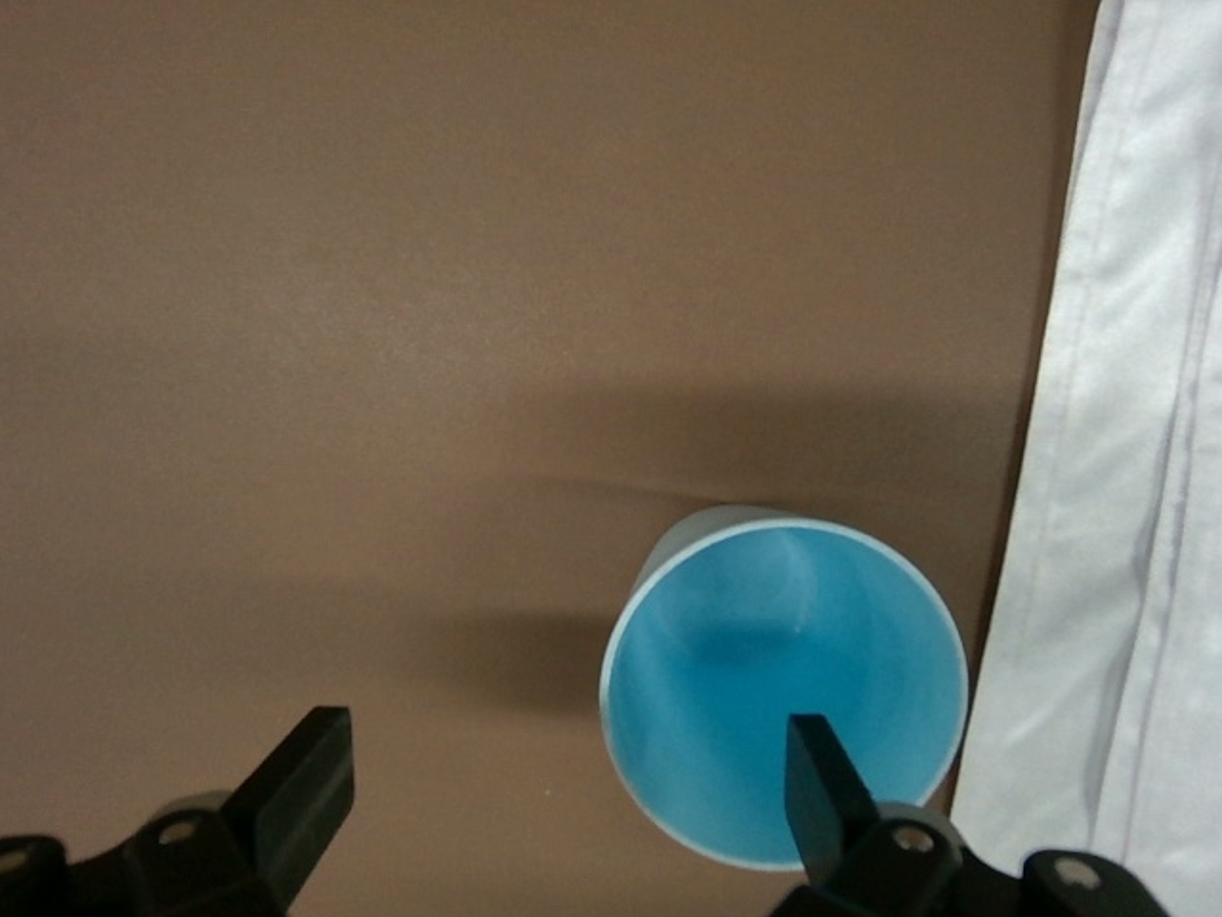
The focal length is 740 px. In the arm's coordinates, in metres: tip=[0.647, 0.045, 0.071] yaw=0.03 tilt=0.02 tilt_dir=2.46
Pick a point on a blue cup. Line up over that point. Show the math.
Blue cup: pixel (766, 616)
Spot straight below the gripper: (588, 644)
Offset right in the picture ≈ 0.056 m
Offset up in the picture ≈ 0.008 m
Picture right, in the arm's axes = (cos(yaw), sin(yaw)) = (cos(0.03), sin(0.03)) = (1.000, 0.030)
Picture up, in the arm's axes = (-sin(yaw), cos(yaw)) = (-0.030, 1.000)
Move = offset right × picture right + offset up × picture up = 0.056 × (1.000, 0.030) + 0.008 × (-0.030, 1.000) = (0.056, 0.010) m
New position = tip + move = (0.647, 0.045) + (0.056, 0.010) = (0.703, 0.055) m
Length of the move = √(0.056² + 0.010²) = 0.057 m
Lined up before moving (within 0.02 m)? 0.057 ≥ 0.02, so no
